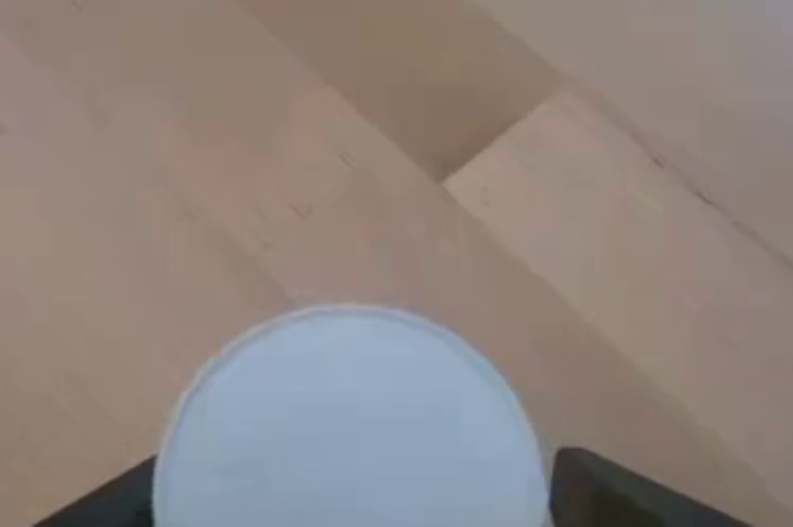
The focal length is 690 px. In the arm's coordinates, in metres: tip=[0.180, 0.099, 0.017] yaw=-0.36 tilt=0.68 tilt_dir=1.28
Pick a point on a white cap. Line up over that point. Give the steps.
White cap: at (351, 489)
Going straight down, the gripper lands at: (389, 481)
Offset right in the picture: about -0.005 m
Offset up in the picture: about -0.005 m
Picture right, in the arm's axes = (cos(yaw), sin(yaw)) = (cos(-0.36), sin(-0.36)) = (0.936, -0.352)
Picture up, in the arm's axes = (-sin(yaw), cos(yaw)) = (0.352, 0.936)
Move = offset right * picture right + offset up * picture up = -0.005 * (0.936, -0.352) + (-0.005) * (0.352, 0.936) = (-0.006, -0.003) m
New position = tip + move = (0.180, 0.099) + (-0.006, -0.003) = (0.174, 0.096) m
Distance to move = sqrt((-0.006)^2 + (-0.003)^2) = 0.007 m
Lined up before moving (within 0.02 m)? 0.007 < 0.02, so yes
